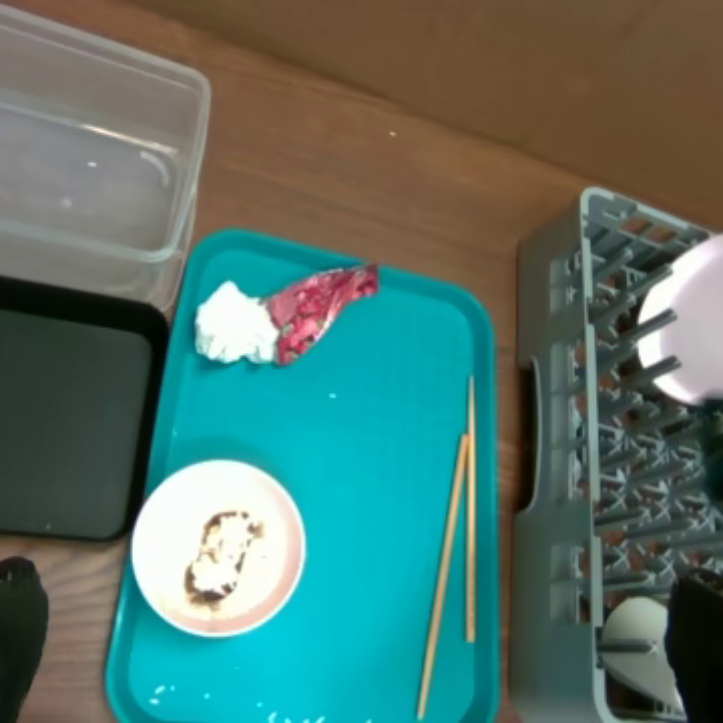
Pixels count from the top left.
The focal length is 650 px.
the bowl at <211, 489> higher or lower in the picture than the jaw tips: higher
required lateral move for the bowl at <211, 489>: left
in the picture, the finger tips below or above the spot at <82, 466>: below
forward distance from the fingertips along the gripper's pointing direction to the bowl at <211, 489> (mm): 324
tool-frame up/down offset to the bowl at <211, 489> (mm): down 225
